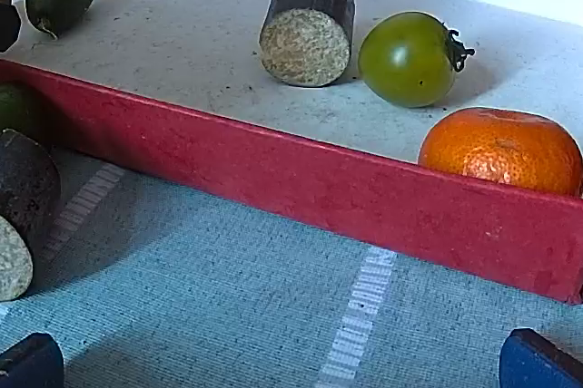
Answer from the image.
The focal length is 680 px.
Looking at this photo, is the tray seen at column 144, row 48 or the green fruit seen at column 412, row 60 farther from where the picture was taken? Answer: the tray
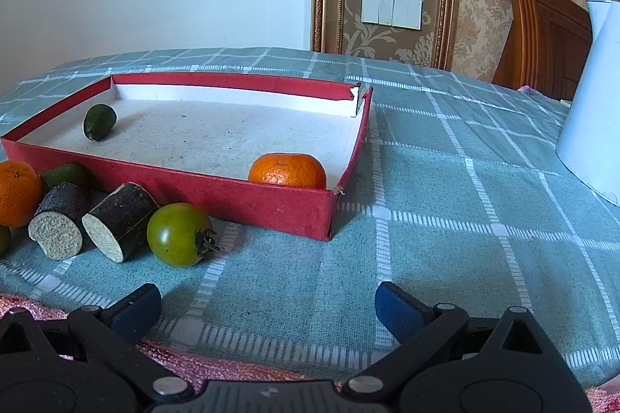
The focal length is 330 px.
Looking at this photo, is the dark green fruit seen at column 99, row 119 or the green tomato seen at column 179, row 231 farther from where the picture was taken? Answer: the dark green fruit
